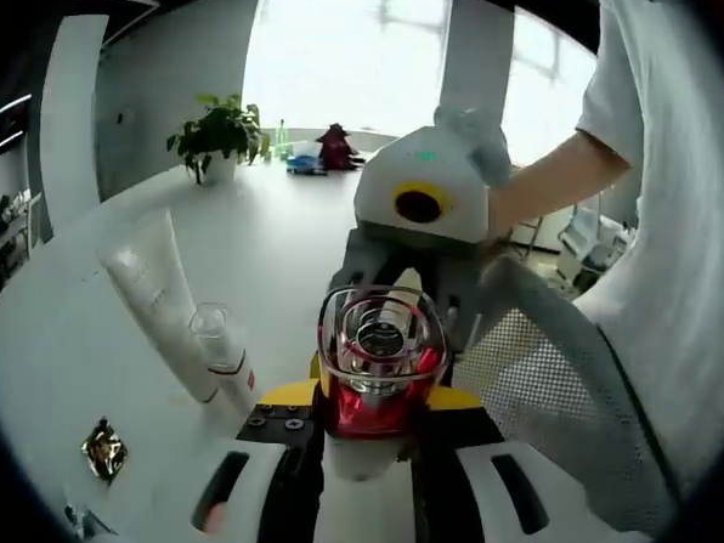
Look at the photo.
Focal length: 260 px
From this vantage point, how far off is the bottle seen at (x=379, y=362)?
7.8 cm.
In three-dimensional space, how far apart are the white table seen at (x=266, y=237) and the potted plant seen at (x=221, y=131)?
52.5 cm.
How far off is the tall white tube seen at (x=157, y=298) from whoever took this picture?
12.0 cm.
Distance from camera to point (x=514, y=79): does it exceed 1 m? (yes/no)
Yes.
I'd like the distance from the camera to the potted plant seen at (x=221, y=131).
68.5 cm.
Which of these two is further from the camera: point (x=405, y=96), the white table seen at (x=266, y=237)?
Point (x=405, y=96).
